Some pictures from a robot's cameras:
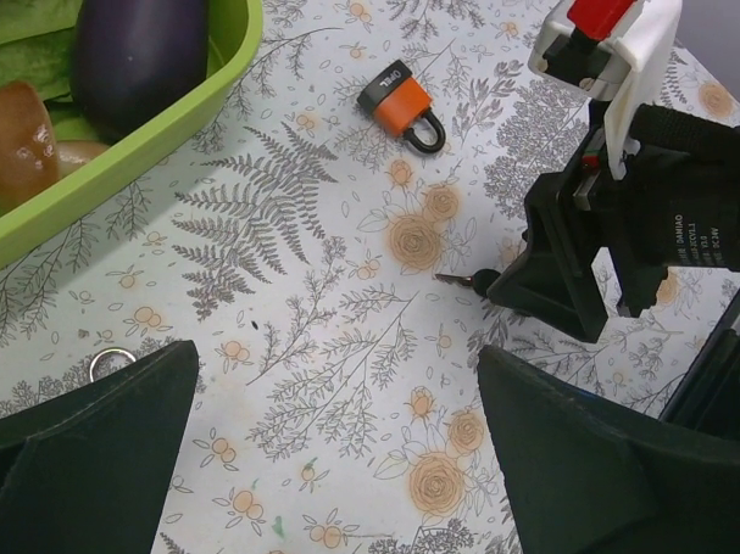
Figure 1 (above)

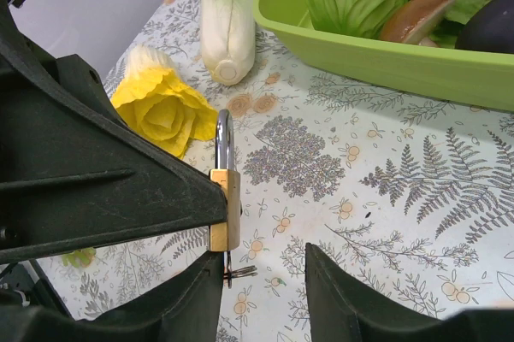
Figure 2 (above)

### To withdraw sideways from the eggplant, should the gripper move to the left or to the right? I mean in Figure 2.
Left.

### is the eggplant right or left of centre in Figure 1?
Left.

